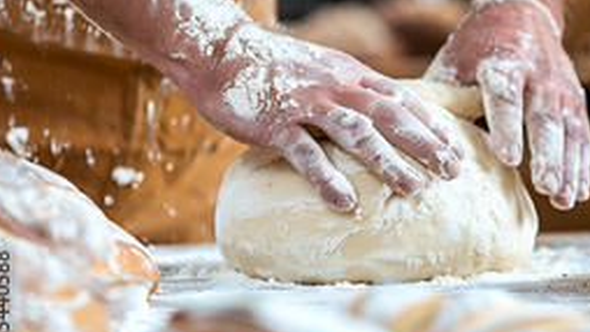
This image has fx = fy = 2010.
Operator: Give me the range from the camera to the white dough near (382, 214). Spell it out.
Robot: one hundred twenty-eight centimetres
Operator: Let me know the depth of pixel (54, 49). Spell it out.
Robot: one hundred fifty-one centimetres
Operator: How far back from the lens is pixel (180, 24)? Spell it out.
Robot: one hundred twenty-six centimetres
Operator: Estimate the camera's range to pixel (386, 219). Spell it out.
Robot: one hundred twenty-eight centimetres
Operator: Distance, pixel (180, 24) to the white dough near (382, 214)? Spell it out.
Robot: seventeen centimetres
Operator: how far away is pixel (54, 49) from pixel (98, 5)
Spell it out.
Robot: twenty-four centimetres
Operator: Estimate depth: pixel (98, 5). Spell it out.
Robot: one hundred twenty-eight centimetres
